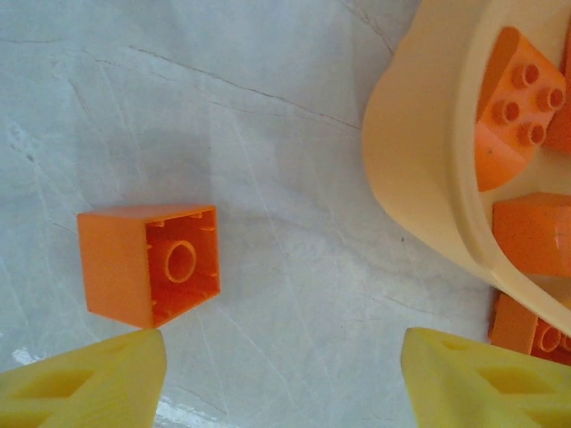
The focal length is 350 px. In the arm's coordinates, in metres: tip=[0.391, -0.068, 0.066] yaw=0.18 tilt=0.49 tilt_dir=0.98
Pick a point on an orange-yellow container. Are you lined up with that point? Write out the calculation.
Orange-yellow container: pixel (419, 152)
Spot straight below the gripper: (241, 293)
Error right in the image ≈ 0.037 m
Error up in the image ≈ 0.051 m
Image right, in the arm's axes = (cos(yaw), sin(yaw)) = (cos(0.18), sin(0.18)) = (0.984, 0.179)
Image up, in the arm's axes = (-sin(yaw), cos(yaw)) = (-0.179, 0.984)
Move = error right × image right + error up × image up = 0.037 × (0.984, 0.179) + 0.051 × (-0.179, 0.984) = (0.027, 0.057) m
Target = tip + move = (0.391, -0.068) + (0.027, 0.057) = (0.418, -0.011) m
Distance to move = √(0.027² + 0.057²) = 0.063 m
Lined up (within 0.02 m)? 0.063 ≥ 0.02, so no
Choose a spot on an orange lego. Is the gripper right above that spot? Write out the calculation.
Orange lego: pixel (150, 262)
Spot straight below the gripper: (241, 293)
Error right in the image ≈ -0.032 m
Error up in the image ≈ 0.020 m
Image right, in the arm's axes = (cos(yaw), sin(yaw)) = (cos(0.18), sin(0.18)) = (0.984, 0.179)
Image up, in the arm's axes = (-sin(yaw), cos(yaw)) = (-0.179, 0.984)
Move = error right × image right + error up × image up = -0.032 × (0.984, 0.179) + 0.020 × (-0.179, 0.984) = (-0.035, 0.014) m
Target = tip + move = (0.391, -0.068) + (-0.035, 0.014) = (0.356, -0.054) m
Distance to move = √((-0.035)² + 0.014²) = 0.038 m
Lined up (within 0.02 m)? 0.038 ≥ 0.02, so no
